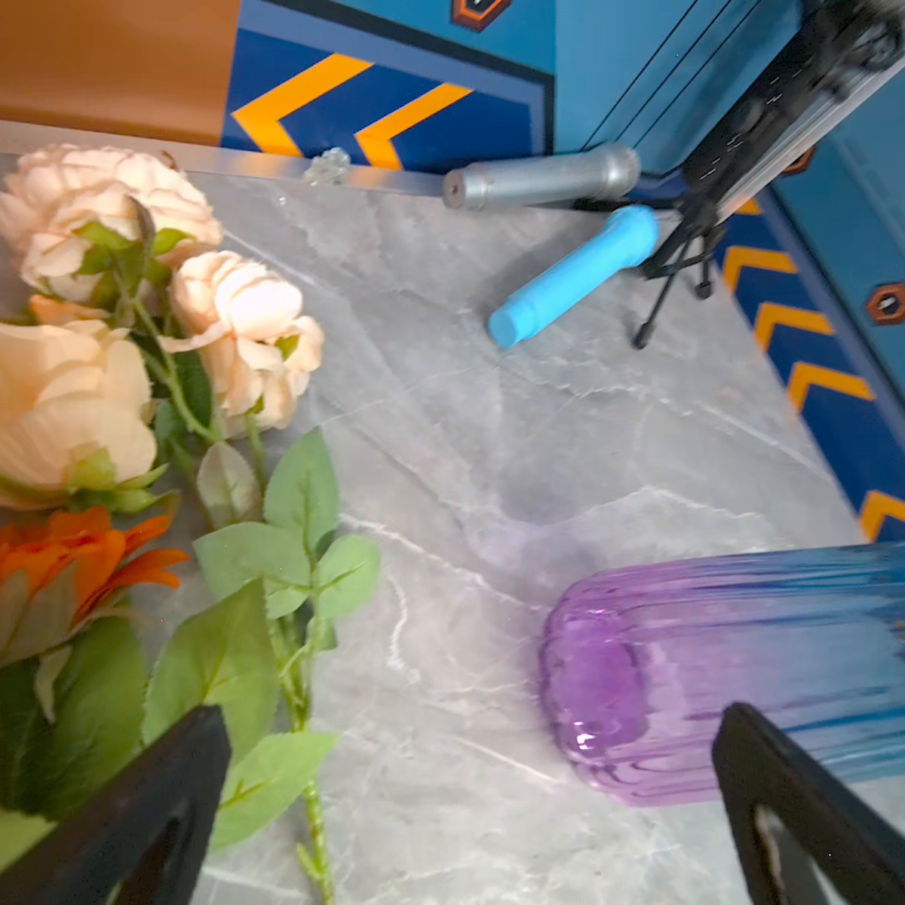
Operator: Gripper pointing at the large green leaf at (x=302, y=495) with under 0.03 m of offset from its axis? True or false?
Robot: false
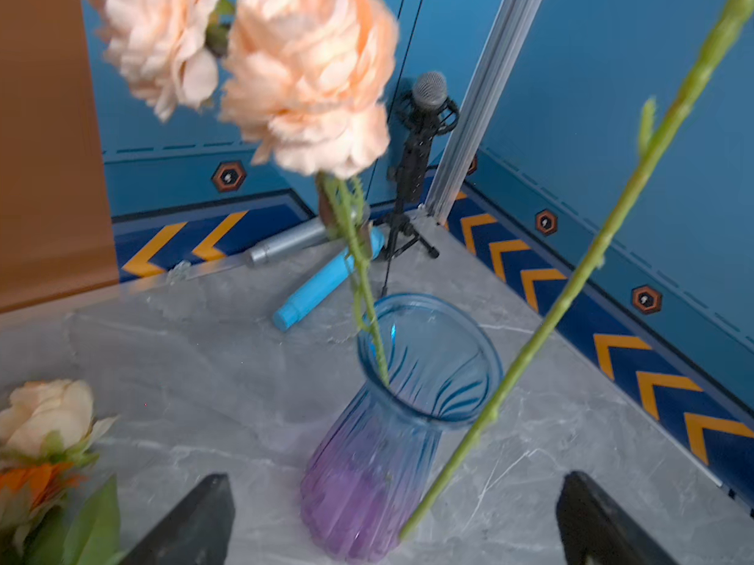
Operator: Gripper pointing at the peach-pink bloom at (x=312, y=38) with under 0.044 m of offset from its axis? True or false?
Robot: false
